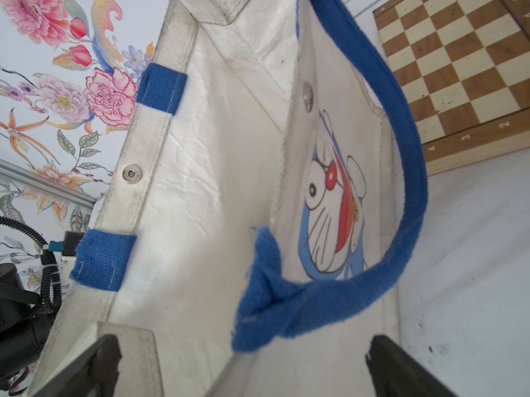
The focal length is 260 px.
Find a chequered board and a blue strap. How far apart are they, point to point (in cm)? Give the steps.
Chequered board: pixel (472, 73), depth ≈ 24.7 cm
Blue strap: pixel (162, 82), depth ≈ 22.9 cm
Difference across the image ≈ 29.3 cm
Depth difference = 24.7 - 22.9 = 1.8 cm
Total distance = √(difference across the image² + depth difference²) = √(29.3² + 1.8²) = 29.4 cm
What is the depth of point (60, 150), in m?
0.73
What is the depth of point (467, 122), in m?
0.24
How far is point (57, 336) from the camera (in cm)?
16.2
